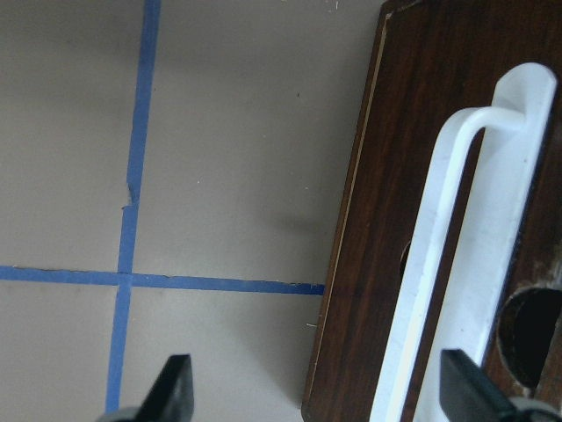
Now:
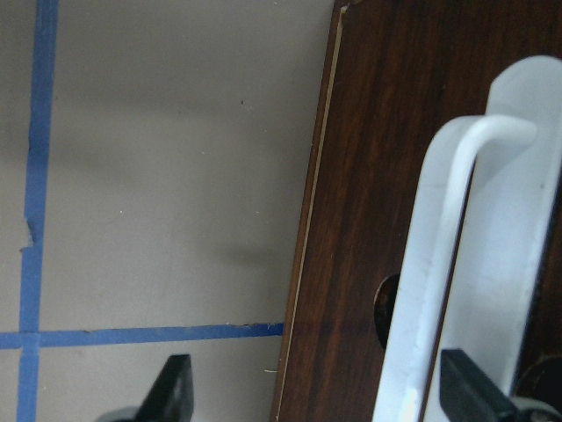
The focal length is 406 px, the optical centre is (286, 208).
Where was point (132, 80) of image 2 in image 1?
[211, 75]
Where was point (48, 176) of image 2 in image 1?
[145, 150]
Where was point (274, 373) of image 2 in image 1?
[315, 327]
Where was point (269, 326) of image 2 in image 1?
[312, 286]
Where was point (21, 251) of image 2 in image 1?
[122, 208]
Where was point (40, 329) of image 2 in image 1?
[133, 271]
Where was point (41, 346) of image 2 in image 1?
[133, 285]
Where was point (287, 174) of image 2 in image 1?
[333, 157]
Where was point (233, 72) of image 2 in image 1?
[291, 69]
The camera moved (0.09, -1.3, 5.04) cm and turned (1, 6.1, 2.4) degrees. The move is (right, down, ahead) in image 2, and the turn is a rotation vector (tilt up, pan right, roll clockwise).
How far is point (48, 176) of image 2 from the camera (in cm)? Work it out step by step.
In image 1: (145, 150)
Lens distortion: small
Without the rotation = (145, 150) rotated by (-1, -6.1, -2.4) degrees = (93, 162)
Parallax in x = 93 − 48 = 45 px
Pixels from centre = 93 − 286 = -193 px
Depth = (focal length × move right − pixels from centre × move ahead) ÷ parallax = (406 × 0.09 − (-193) × 5.04) ÷ 45 = (36.54 − (-972.72)) ÷ 45 = 1009.26 ÷ 45 = 22.4 cm
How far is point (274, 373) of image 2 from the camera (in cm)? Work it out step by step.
In image 1: (315, 327)
Lens distortion: small
Without the rotation = (315, 327) rotated by (-1, -6.1, -2.4) degrees = (277, 334)
Parallax in y = 334 − 373 = -39 px
Pixels from centre = 334 − 208 = 126 px
Depth = (focal length × move down − pixels from centre × move ahead) ÷ parallax = (406 × (-1.3) − 126 × 5.04) ÷ (-39) = (-527.8 − 635.04) ÷ (-39) = -1162.84 ÷ (-39) = 29.8 cm
